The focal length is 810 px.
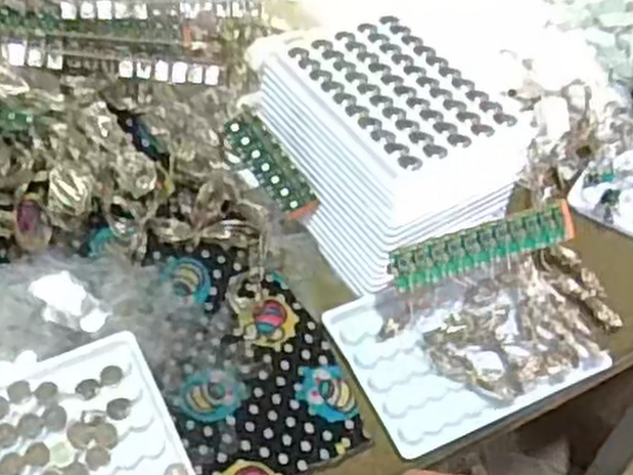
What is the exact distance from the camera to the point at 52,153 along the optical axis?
1.502 feet

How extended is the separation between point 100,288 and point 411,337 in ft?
0.565

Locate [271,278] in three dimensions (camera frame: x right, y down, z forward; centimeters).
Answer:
(-2.5, 2.3, 46.1)

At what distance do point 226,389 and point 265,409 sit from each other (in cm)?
2.3

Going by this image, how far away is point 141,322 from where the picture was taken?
440 millimetres

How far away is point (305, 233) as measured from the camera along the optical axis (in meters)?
0.495

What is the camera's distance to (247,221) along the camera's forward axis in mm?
472

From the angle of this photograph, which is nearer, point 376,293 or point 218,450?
point 218,450

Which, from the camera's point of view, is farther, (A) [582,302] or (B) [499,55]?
(B) [499,55]

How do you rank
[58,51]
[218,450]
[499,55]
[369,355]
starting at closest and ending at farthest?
[218,450], [369,355], [58,51], [499,55]

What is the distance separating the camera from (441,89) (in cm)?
44.6

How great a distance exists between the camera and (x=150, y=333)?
436 millimetres

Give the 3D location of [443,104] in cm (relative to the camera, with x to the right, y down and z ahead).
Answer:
(6.8, -7.1, 43.7)

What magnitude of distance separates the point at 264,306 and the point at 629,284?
220 millimetres

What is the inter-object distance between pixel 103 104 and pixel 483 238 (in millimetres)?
232

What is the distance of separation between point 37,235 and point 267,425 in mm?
177

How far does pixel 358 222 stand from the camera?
1.453ft

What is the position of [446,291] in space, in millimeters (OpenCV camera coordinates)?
(73, 30, 456)

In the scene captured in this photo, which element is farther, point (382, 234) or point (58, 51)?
point (58, 51)

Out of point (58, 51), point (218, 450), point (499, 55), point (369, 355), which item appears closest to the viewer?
point (218, 450)

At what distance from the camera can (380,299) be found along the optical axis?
45.4cm

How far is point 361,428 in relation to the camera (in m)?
0.407

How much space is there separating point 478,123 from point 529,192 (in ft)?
0.350
